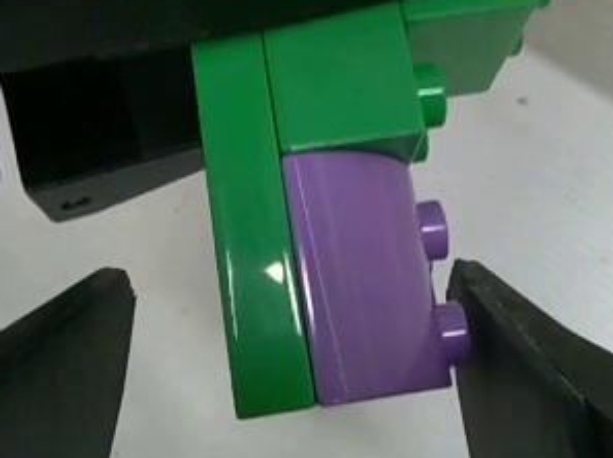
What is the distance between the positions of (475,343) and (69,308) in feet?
0.203

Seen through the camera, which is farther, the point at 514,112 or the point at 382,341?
the point at 514,112

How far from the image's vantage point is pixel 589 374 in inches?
3.65

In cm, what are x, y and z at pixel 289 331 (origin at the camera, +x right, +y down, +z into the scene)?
(-0.2, 1.2, 10.0)

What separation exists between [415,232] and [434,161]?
0.147 meters

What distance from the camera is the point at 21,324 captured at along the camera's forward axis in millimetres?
116

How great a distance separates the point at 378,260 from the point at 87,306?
0.048m

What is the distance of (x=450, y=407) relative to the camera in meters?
0.232

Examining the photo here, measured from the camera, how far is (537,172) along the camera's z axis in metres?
0.242

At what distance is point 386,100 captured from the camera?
106 mm

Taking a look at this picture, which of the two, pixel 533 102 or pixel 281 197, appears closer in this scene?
pixel 281 197

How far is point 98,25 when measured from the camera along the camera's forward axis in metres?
0.095

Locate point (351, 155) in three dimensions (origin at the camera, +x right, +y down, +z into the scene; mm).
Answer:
(6, -10, 105)

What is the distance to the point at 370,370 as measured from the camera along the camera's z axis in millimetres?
100

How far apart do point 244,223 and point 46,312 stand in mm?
38

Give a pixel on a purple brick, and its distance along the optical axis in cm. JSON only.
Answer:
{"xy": [370, 271], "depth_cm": 10.2}

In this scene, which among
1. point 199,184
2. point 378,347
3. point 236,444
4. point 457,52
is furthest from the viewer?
point 199,184

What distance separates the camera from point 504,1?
0.358 feet
